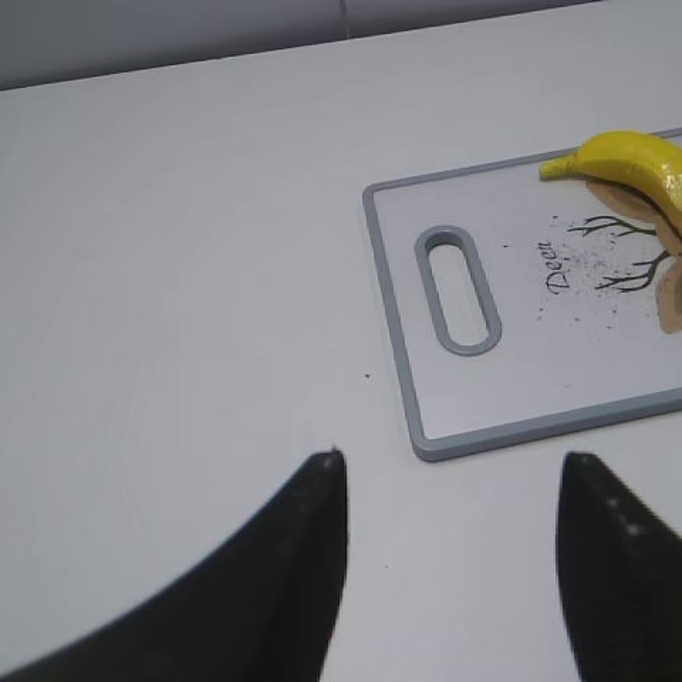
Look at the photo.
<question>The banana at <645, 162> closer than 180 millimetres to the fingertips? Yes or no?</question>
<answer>No.</answer>
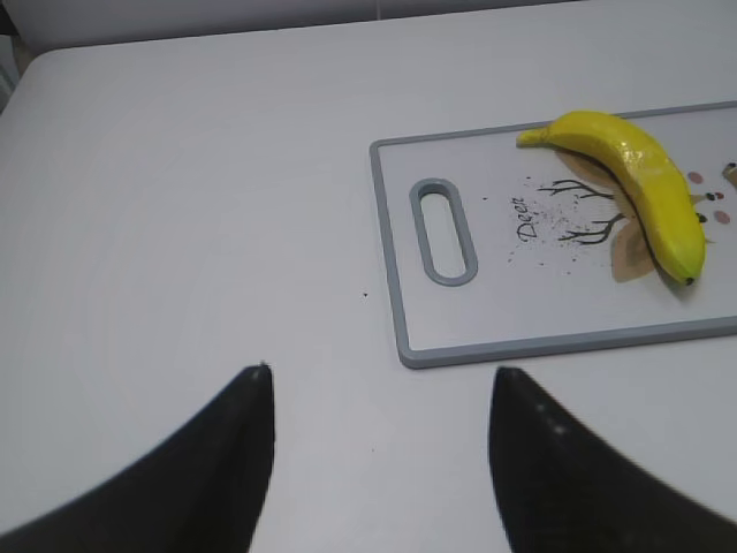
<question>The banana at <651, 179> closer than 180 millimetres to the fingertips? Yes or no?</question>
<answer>No.</answer>
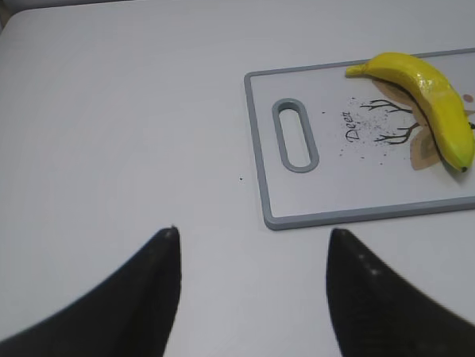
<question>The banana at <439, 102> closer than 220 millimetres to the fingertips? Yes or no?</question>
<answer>No.</answer>
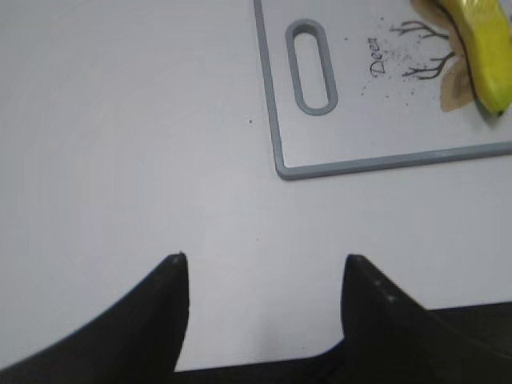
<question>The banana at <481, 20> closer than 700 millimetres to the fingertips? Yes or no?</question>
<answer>Yes.</answer>
